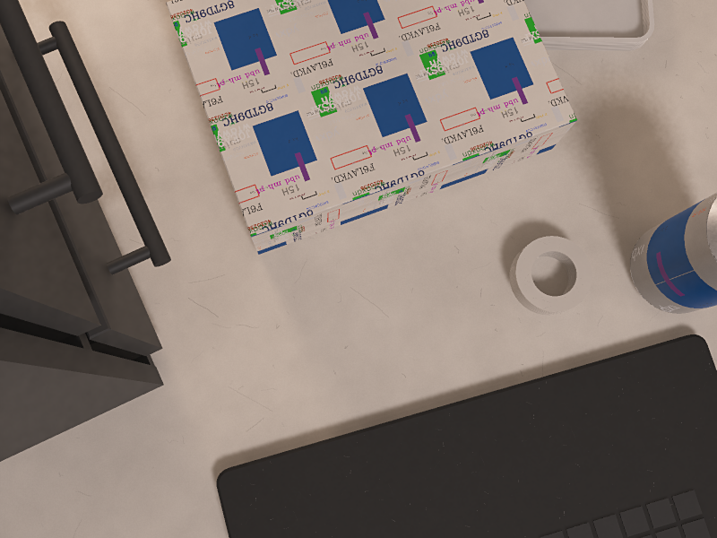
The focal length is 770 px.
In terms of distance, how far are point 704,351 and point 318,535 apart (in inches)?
11.58

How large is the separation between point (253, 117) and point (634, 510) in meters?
0.36

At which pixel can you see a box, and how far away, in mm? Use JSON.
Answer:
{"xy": [365, 101], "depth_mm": 510}

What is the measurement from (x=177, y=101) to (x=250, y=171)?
111 millimetres

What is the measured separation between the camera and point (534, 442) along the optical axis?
0.52 metres

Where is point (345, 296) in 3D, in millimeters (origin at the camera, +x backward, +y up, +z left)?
(-548, -19, 9)

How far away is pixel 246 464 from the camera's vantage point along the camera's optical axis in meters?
0.51

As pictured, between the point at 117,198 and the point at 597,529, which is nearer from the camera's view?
the point at 597,529

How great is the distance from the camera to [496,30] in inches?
20.61

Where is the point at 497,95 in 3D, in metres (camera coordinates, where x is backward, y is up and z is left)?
(-0.515, 0.116, -0.093)

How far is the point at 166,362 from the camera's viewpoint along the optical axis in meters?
0.53

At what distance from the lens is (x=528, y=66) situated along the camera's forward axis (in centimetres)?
52.0

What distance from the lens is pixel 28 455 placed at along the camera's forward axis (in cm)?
51.9

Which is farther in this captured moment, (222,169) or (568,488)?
(222,169)

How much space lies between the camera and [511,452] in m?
0.52

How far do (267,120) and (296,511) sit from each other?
0.844 feet

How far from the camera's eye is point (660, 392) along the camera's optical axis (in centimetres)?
53.3
